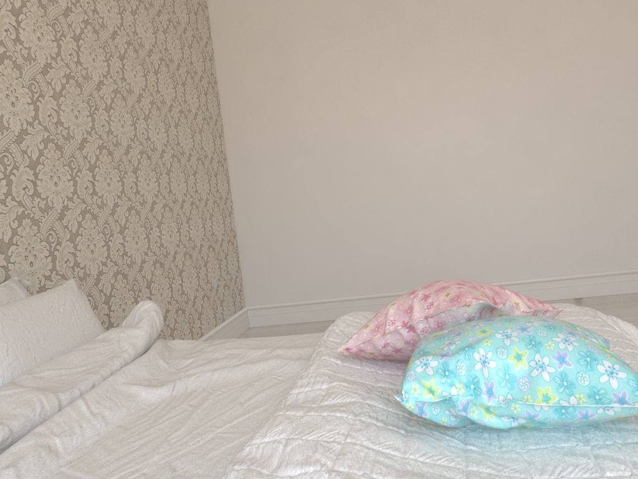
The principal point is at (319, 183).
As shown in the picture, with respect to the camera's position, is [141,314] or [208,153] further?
[208,153]

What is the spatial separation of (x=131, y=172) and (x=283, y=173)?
4.89ft

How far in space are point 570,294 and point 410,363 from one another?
3.27 meters

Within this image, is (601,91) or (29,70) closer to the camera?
(29,70)

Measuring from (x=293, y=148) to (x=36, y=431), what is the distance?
315cm

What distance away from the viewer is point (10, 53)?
200cm

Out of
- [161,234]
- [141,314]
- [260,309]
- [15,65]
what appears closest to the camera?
[141,314]

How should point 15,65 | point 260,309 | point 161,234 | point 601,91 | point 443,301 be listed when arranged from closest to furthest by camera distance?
point 443,301
point 15,65
point 161,234
point 601,91
point 260,309

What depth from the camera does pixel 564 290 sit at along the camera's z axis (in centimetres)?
369

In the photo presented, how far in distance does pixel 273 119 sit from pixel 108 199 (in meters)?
1.78

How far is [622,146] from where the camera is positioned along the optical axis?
3.65 m

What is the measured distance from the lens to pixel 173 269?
304 cm

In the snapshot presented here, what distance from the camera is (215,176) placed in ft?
12.7

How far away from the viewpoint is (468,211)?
3.82 meters

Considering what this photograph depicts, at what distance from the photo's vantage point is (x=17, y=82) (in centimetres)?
202

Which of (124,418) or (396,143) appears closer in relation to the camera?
(124,418)

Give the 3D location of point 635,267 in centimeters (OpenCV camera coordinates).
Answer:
(209, 55, 363)

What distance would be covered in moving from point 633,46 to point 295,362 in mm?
3417

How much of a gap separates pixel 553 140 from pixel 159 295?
8.91 ft

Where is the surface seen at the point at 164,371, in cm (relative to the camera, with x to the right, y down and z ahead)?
(-40, 48, 141)

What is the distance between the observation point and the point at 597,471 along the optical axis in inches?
26.9

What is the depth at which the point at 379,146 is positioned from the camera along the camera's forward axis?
3939 millimetres

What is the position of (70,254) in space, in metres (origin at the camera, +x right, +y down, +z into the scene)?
(-0.99, 0.28, 2.18)
